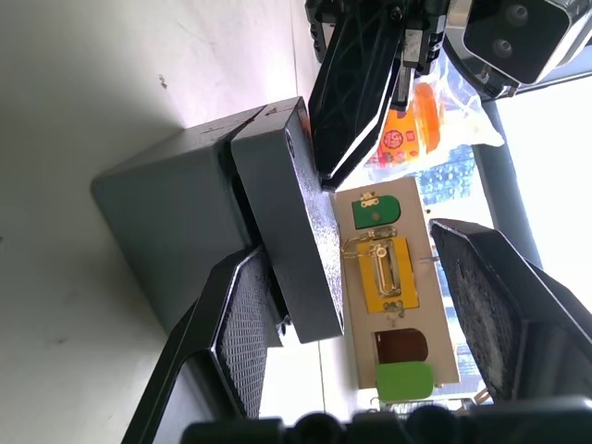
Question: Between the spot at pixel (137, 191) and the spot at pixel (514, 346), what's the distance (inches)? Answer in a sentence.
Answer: The spot at pixel (137, 191) and the spot at pixel (514, 346) sit about 3.6 inches from each other.

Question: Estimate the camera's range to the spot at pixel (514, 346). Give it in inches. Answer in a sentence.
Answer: The spot at pixel (514, 346) is at a depth of 2.4 inches.

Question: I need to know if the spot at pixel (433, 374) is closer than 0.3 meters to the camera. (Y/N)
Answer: N

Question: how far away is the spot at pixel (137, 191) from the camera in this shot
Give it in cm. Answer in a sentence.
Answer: The spot at pixel (137, 191) has a depth from the camera of 9.6 centimeters.

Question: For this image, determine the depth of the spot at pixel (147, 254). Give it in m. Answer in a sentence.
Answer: Relative to the camera, the spot at pixel (147, 254) sits at a depth of 0.103 meters.

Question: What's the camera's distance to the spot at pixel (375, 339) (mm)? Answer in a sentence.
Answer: Relative to the camera, the spot at pixel (375, 339) sits at a depth of 396 millimeters.

